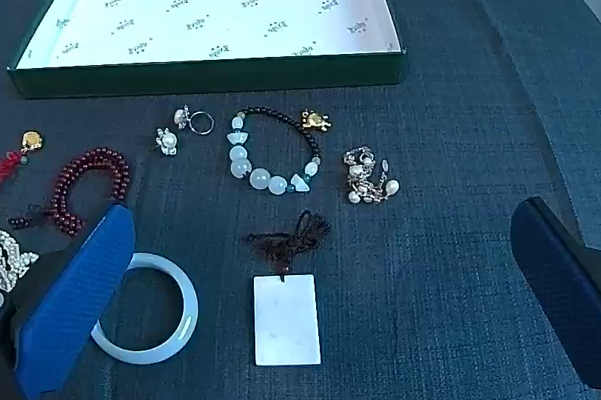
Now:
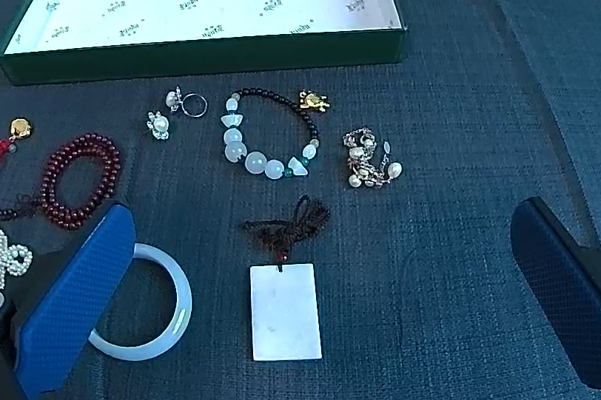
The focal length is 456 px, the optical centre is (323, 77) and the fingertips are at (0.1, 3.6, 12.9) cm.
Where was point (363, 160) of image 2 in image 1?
[362, 178]
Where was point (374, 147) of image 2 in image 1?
[373, 165]
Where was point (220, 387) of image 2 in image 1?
[224, 390]
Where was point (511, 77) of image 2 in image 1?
[506, 98]
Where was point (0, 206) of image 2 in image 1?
[12, 215]
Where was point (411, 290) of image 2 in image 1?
[406, 301]
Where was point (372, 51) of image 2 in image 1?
[372, 72]
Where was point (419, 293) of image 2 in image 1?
[413, 304]
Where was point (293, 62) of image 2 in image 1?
[296, 83]
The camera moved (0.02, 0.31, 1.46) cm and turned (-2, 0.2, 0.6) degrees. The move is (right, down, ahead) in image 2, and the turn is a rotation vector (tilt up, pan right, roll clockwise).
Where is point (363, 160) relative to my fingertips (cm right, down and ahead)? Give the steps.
Match in image 1: (362, 178)
Lens distortion: small
Corrected for the turn = (362, 178) rotated by (2, -0.2, -0.6) degrees = (361, 161)
Parallax in x = 361 - 363 = -2 px, too small to triangulate
Estimated depth ~ 27.9 cm
Right of the camera = (x - centre x) * depth / focal length = (363 - 323) * 27.9 / 456 = 2.4 cm
Down from the camera = (y - centre y) * depth / focal length = (160 - 77) * 27.9 / 456 = 5.1 cm
Offset = (right, down, depth) - fingertips = (2.4, 5.1, 27.9) - (0.1, 3.6, 12.9) = (2.3, 1.5, 15.0) cm
Is that point where the fingertips would close? no
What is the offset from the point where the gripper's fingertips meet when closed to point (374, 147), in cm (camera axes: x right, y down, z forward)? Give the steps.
Match in image 1: (373, 165)
Lens distortion: small
Corrected for the turn = (373, 165) rotated by (2, -0.2, -0.6) degrees = (372, 148)
Parallax in x = 372 - 374 = -2 px, too small to triangulate
Estimated depth ~ 29.1 cm
Right of the camera = (x - centre x) * depth / focal length = (374 - 323) * 29.1 / 456 = 3.3 cm
Down from the camera = (y - centre y) * depth / focal length = (147 - 77) * 29.1 / 456 = 4.5 cm
Offset = (right, down, depth) - fingertips = (3.3, 4.5, 29.1) - (0.1, 3.6, 12.9) = (3.2, 0.9, 16.2) cm
Is that point where the fingertips would close? no
